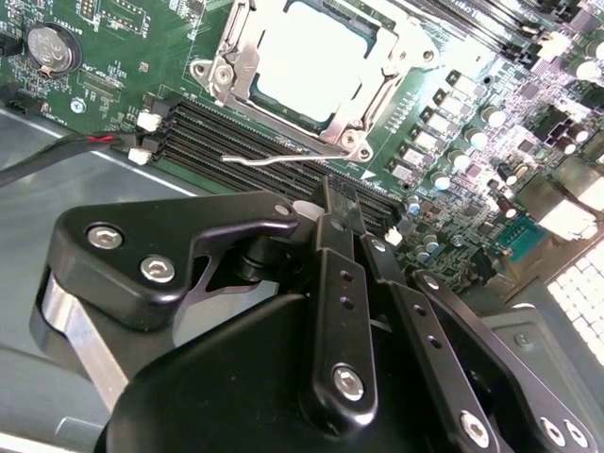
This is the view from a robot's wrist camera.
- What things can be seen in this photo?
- Circuit board, CPU socket, memory slots, coin battery, cable, black gripper
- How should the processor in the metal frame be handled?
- Release the retaining frame first, then lift the processor gently by its edges without touching the contacts.
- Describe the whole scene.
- A black robotic gripper with silver screws reaches over a green computer motherboard. The board has a processor socket in a metal frame, a row of long dark memory slots and many small components. It sits in a grey metal case, and a dark cable runs in from the left.
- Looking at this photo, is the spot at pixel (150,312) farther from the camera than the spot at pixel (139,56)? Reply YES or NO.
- NO
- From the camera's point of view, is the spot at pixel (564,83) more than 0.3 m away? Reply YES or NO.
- NO
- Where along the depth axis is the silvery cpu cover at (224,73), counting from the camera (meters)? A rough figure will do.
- 0.18 m
